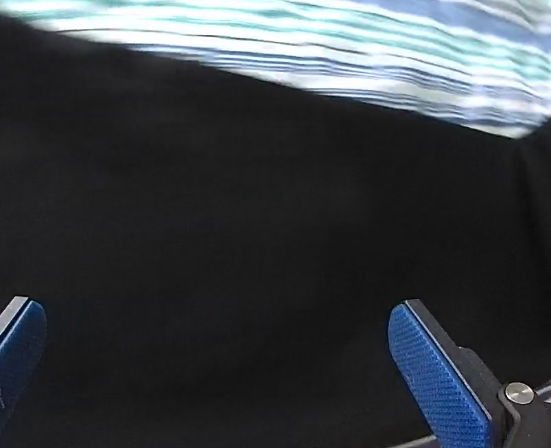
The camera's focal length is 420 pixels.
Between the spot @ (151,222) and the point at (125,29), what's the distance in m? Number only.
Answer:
0.17
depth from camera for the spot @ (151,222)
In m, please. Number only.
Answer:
0.18
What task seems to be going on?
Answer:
The gripper seems to be handling a piece of black fabric.
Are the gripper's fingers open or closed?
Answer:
The gripper's fingers are open, spread wide apart.
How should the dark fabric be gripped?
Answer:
Pinch an edge or fold gently.
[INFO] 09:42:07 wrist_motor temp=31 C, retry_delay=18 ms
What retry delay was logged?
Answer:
The logged retry delay was 18 ms.
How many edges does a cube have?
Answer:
Twelve edges.
